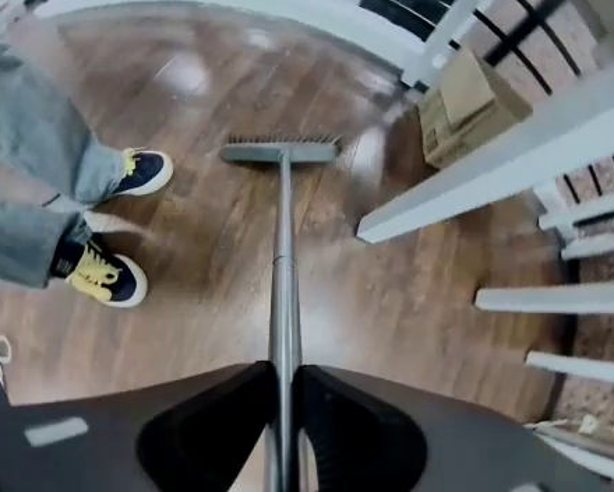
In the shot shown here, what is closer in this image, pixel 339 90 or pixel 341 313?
pixel 341 313

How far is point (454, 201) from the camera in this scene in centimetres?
26.7

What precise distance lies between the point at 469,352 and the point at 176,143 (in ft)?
3.257

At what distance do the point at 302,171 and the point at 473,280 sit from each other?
60.1 centimetres

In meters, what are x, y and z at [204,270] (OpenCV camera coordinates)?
(-0.207, 0.048, 0.394)

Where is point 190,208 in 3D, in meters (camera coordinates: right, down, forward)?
(-0.244, -0.081, 0.405)

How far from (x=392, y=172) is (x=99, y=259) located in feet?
2.368

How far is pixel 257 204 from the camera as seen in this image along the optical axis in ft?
1.443

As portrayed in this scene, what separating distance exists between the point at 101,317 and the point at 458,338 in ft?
3.024

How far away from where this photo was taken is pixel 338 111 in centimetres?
53.6

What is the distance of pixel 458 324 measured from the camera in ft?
1.709

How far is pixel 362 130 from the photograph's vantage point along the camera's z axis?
21.30 inches

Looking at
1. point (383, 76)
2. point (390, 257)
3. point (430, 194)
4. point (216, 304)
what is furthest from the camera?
point (383, 76)

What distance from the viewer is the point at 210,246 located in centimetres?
40.4

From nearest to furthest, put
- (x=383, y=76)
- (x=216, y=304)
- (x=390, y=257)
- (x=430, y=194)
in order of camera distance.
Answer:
(x=430, y=194), (x=216, y=304), (x=390, y=257), (x=383, y=76)

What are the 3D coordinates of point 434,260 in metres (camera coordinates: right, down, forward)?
(0.346, 0.036, 0.529)

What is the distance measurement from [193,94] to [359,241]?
56.7cm

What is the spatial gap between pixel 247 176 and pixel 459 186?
1.287 feet

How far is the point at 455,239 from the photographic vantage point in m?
0.562

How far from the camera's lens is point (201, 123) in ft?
1.456

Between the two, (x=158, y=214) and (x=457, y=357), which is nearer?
(x=158, y=214)

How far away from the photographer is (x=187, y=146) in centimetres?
42.6
